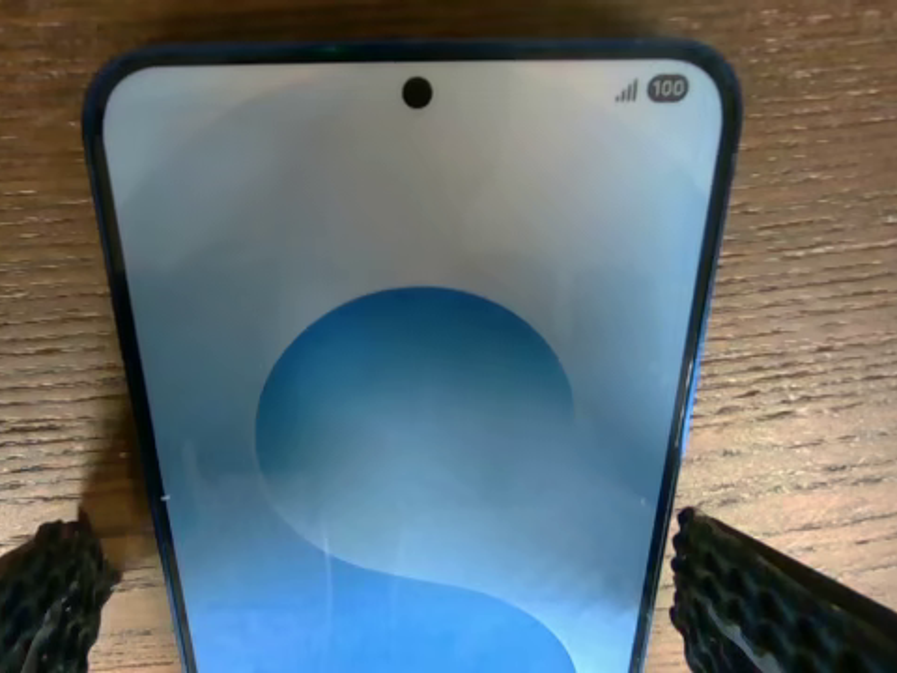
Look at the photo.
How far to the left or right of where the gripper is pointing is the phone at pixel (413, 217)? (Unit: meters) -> right by 0.003
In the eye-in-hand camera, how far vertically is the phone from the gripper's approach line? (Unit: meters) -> up by 0.053
